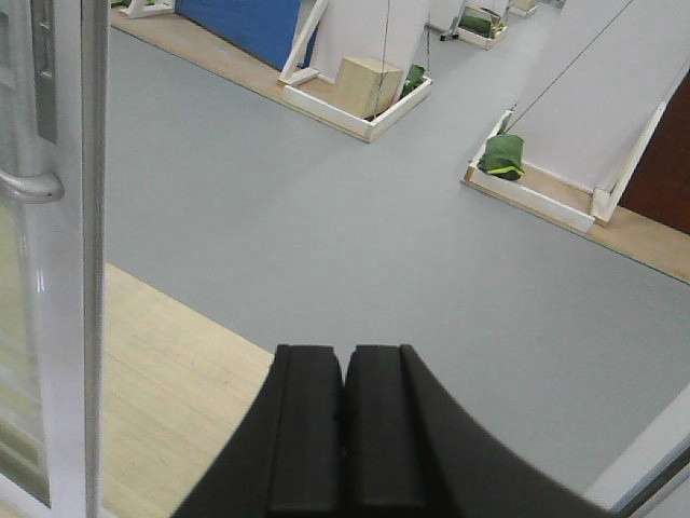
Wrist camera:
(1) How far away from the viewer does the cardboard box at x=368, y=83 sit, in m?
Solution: 2.67 metres
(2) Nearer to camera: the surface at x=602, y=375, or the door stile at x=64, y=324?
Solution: the door stile at x=64, y=324
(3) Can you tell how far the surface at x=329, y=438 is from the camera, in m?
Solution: 0.08 metres
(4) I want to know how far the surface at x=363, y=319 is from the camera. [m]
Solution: 1.64 metres
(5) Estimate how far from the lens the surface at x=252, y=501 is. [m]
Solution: 0.07 metres
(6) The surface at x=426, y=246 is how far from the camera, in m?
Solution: 2.08 metres
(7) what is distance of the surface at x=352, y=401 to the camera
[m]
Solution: 0.09 metres
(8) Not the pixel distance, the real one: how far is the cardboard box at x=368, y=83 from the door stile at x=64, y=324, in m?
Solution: 2.27 metres
